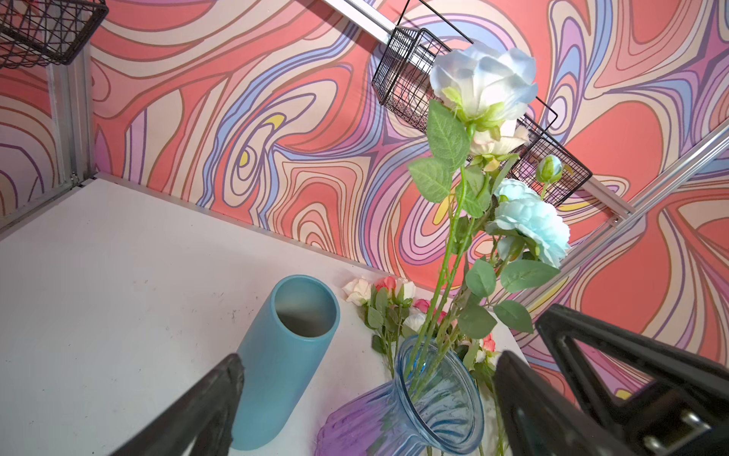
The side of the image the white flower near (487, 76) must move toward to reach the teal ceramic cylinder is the left.
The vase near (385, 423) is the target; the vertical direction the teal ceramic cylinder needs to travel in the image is down.
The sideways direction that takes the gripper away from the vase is left.
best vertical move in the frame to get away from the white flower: down
